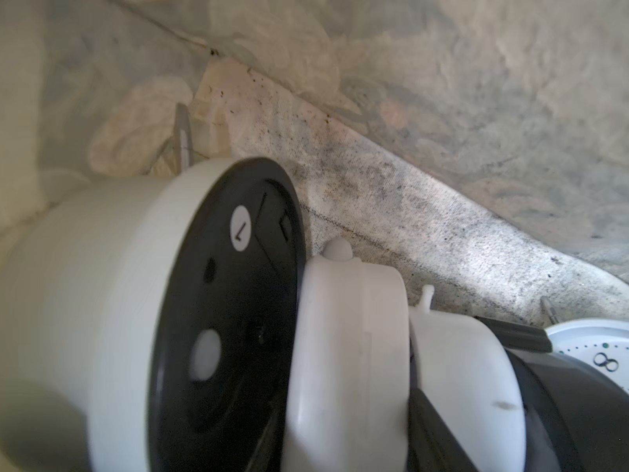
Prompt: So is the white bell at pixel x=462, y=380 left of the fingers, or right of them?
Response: right

